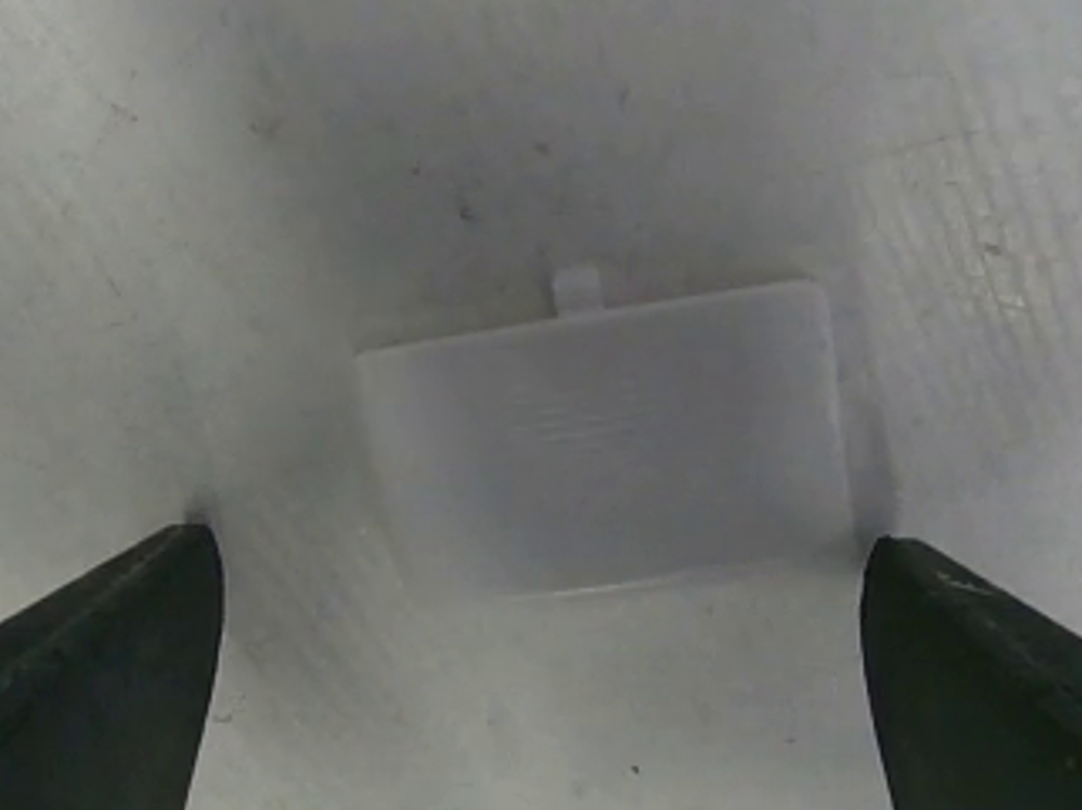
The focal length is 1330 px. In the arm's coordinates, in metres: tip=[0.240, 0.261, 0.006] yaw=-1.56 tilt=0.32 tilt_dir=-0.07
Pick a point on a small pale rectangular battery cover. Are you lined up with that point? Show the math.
Small pale rectangular battery cover: pixel (603, 445)
Where the gripper would land: (534, 552)
Error right in the picture ≈ 0.008 m
Error up in the picture ≈ 0.015 m
Picture right, in the arm's axes = (cos(yaw), sin(yaw)) = (cos(-1.56), sin(-1.56)) = (0.011, -1.000)
Picture up, in the arm's axes = (-sin(yaw), cos(yaw)) = (1.000, 0.011)
Move = error right * picture right + error up * picture up = 0.008 * (0.011, -1.000) + 0.015 * (1.000, 0.011) = (0.015, -0.008) m
Goal = tip + move = (0.240, 0.261) + (0.015, -0.008) = (0.255, 0.253) m
Length of the move = sqrt(0.015^2 + (-0.008)^2) = 0.017 m
Lined up (within 0.02 m)? 0.017 < 0.02, so yes
